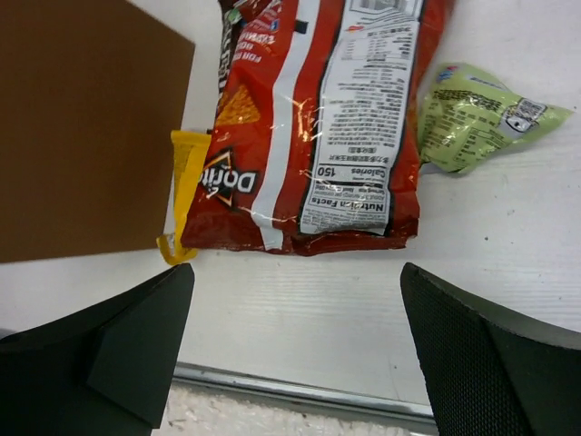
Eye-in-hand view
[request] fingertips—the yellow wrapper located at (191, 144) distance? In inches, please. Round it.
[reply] 8 inches
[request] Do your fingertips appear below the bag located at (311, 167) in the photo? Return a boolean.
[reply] true
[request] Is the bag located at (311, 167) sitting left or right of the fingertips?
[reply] right
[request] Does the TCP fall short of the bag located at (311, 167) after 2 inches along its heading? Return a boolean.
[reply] true
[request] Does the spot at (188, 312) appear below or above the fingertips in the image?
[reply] below
